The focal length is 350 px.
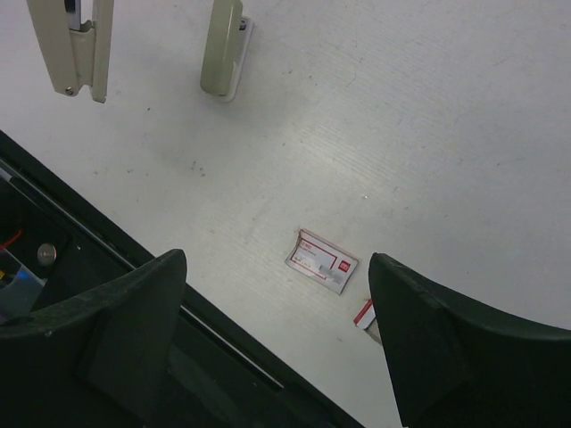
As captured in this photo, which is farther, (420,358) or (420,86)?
(420,86)

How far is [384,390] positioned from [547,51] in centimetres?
36.4

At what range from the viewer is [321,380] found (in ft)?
1.190

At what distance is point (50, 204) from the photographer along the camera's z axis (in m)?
0.466

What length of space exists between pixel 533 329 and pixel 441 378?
0.024m

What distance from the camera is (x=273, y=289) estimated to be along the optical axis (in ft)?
1.251

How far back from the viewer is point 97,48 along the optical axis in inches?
9.28

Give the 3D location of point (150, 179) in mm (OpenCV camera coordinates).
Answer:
(-163, -40, 427)

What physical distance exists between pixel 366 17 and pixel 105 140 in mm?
346

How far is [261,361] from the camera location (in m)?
0.383

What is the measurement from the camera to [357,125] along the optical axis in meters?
0.370

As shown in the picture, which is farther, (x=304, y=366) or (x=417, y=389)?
(x=304, y=366)

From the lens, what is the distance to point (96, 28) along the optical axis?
231mm

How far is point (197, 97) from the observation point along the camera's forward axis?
0.418 metres

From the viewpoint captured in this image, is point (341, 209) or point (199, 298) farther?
point (199, 298)

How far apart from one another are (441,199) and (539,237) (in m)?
0.093

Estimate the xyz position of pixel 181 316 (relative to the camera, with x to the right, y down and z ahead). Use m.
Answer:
(-0.120, 0.122, 0.410)
